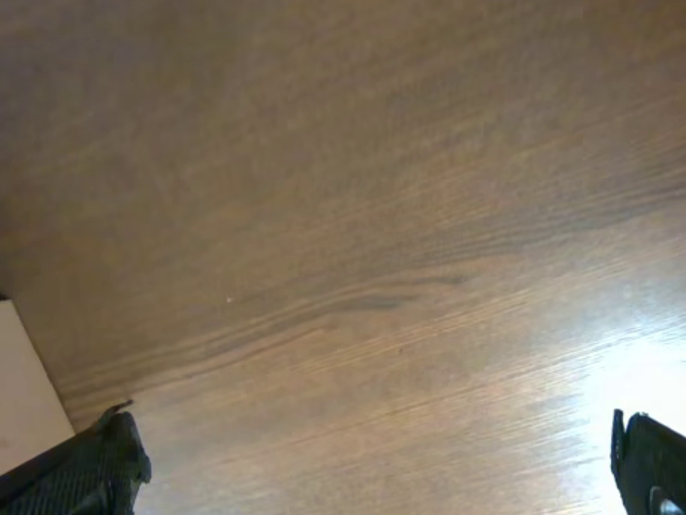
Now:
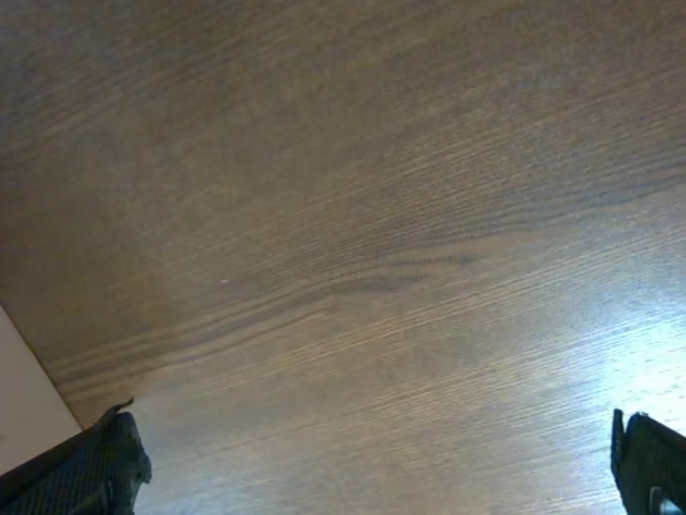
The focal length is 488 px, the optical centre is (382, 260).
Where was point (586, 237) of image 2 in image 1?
[568, 259]
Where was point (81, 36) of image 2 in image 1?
[100, 72]
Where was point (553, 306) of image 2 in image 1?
[539, 323]
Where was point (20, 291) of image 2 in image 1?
[33, 309]
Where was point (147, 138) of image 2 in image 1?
[159, 166]
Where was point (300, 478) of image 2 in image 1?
[299, 491]
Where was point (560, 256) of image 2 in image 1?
[545, 277]
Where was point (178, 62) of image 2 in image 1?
[190, 96]
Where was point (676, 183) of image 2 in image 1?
[650, 209]
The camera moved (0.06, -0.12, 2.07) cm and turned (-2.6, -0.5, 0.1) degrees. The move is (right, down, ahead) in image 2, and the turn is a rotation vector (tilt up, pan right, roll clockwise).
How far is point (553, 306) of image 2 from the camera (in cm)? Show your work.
Same point in image 1: (539, 323)
Lens distortion: small
Corrected for the turn = (539, 323) rotated by (2.6, 0.5, -0.1) degrees = (543, 300)
Disparity in x = 543 − 553 = -10 px
Pixels from centre = 543 − 382 = 161 px
Depth = (focal length × move right − pixels from centre × move ahead) ÷ disparity = (488 × 0.06 − 161 × 2.07) ÷ (-10) = (29.28 − 333.27) ÷ (-10) = -303.99 ÷ (-10) = 30.4 cm
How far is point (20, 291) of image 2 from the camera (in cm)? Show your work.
Same point in image 1: (33, 309)
Lens distortion: small
Corrected for the turn = (33, 309) rotated by (2.6, 0.5, -0.1) degrees = (41, 287)
Disparity in x = 41 − 20 = 21 px
Pixels from centre = 41 − 382 = -341 px
Depth = (focal length × move right − pixels from centre × move ahead) ÷ disparity = (488 × 0.06 − (-341) × 2.07) ÷ 21 = (29.28 − (-705.87)) ÷ 21 = 735.15 ÷ 21 = 35.0 cm
